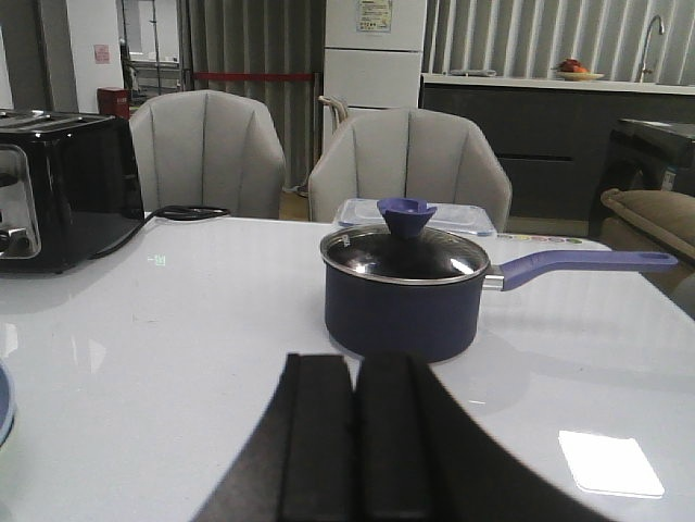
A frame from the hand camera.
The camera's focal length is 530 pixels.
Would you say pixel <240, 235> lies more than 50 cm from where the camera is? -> Yes
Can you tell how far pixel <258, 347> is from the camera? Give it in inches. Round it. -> Approx. 21 in
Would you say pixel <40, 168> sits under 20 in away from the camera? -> No
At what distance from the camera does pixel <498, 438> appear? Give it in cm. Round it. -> Approx. 42 cm
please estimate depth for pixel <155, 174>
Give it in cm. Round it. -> Approx. 158 cm
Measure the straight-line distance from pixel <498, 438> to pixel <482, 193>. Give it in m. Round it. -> Approx. 1.05 m
